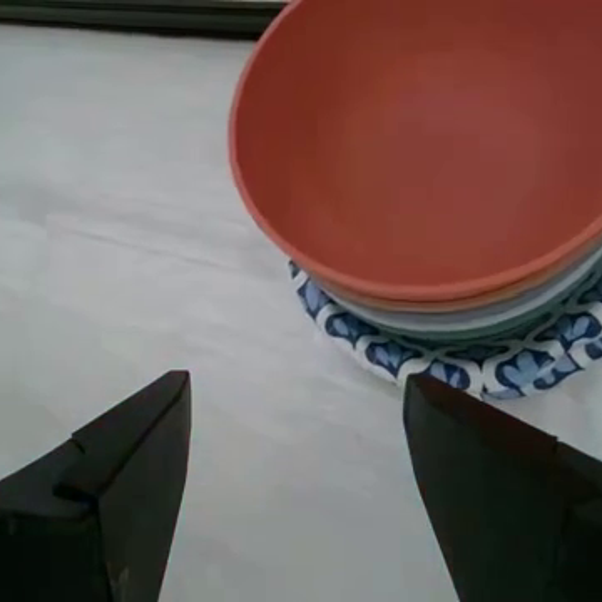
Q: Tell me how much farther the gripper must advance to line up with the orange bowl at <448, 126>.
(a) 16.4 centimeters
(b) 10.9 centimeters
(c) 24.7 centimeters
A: a
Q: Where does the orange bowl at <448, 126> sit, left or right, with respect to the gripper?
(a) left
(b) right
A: b
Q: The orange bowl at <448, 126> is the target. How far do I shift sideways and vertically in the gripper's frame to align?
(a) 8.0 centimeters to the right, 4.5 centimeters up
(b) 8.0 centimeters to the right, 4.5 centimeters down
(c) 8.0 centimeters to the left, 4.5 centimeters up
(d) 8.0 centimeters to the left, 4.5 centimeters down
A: a
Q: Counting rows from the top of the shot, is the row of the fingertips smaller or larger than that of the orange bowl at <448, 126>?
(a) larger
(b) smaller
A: a
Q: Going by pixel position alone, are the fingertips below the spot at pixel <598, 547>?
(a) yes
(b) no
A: b
